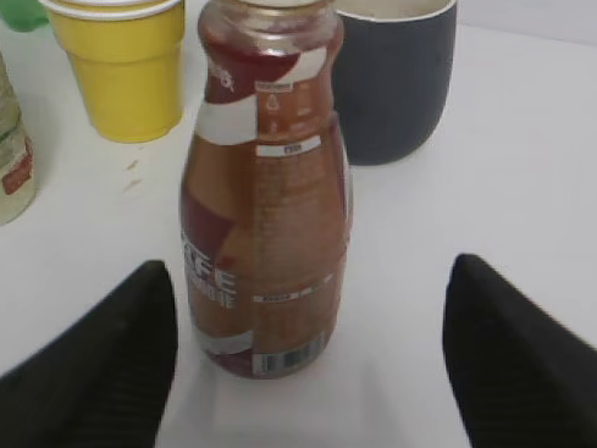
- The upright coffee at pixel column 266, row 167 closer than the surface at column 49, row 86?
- yes
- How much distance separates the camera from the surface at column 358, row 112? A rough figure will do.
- 28 centimetres
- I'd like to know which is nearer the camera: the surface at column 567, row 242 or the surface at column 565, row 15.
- the surface at column 567, row 242
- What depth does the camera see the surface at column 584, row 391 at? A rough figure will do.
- 8 centimetres
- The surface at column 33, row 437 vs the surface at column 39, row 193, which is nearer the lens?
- the surface at column 33, row 437
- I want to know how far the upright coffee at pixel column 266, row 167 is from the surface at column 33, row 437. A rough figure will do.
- 10 centimetres
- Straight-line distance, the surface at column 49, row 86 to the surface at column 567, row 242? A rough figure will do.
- 29 centimetres
